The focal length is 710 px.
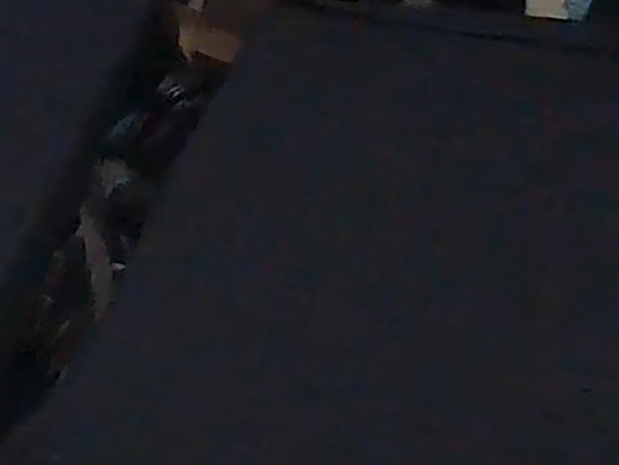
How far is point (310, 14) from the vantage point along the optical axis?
1.009 m

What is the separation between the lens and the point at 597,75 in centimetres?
90.2

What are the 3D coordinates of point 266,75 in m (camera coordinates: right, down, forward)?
(-0.065, -0.233, 1.040)

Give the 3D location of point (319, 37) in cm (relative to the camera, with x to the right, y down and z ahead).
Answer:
(1.4, -28.4, 102.2)

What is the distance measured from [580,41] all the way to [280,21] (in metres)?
0.401

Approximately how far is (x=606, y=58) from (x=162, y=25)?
0.606 meters

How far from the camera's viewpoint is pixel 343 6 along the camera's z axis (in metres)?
1.002

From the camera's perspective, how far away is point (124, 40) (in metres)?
1.034

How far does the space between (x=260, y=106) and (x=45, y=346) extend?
0.467m

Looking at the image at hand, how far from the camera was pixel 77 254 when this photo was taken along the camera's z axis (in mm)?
784

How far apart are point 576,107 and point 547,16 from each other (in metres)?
0.121

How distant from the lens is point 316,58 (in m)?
1.030

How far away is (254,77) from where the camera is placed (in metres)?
1.043

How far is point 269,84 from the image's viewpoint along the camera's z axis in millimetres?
1043

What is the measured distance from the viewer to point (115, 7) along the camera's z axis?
3.350 feet

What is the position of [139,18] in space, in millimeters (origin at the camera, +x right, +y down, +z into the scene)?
(-254, -319, 1028)
